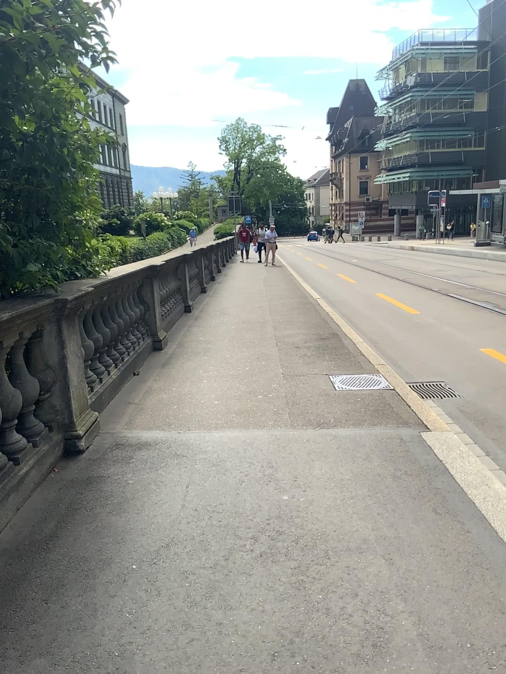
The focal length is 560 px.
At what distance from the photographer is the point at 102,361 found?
15.5 ft

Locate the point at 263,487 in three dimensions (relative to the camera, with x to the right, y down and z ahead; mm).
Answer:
(67, 905, 3219)

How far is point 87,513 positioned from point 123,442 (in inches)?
39.3

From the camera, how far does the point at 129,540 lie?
2680mm

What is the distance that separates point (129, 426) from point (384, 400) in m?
2.15

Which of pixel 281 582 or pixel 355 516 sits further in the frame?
pixel 355 516

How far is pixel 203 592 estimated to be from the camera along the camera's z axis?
2.28 meters

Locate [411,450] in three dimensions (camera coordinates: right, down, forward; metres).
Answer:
(1.05, 0.80, 3.71)

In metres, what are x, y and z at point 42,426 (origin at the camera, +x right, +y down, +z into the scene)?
(-1.28, 0.59, 3.43)

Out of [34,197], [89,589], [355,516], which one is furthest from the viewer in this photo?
[34,197]

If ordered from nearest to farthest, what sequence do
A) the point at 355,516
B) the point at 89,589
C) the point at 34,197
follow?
the point at 89,589 < the point at 355,516 < the point at 34,197

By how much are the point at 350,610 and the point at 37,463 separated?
199 centimetres

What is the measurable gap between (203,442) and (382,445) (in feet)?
4.02

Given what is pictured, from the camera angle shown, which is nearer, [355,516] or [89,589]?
[89,589]

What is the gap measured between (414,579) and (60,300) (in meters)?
2.49

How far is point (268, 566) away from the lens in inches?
96.6

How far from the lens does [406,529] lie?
108 inches

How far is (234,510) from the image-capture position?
9.66 ft

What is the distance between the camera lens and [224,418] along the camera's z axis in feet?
14.3

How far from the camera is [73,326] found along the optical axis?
145 inches

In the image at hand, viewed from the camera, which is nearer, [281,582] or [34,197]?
[281,582]

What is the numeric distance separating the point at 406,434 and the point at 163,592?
2245mm

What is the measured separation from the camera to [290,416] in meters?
4.43
